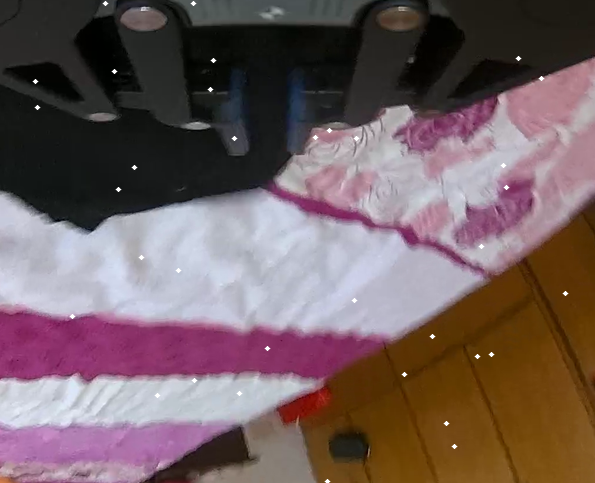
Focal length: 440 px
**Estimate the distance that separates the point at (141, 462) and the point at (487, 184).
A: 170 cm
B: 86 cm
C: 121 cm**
C

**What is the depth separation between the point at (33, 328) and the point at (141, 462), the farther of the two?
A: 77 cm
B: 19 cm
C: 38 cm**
A

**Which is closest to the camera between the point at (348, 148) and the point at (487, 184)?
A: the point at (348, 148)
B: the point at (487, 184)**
A

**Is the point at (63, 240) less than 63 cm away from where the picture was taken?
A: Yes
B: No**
A

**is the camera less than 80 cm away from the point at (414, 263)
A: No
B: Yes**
B

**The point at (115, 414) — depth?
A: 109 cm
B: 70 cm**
B

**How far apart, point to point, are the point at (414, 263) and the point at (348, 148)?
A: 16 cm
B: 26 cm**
B

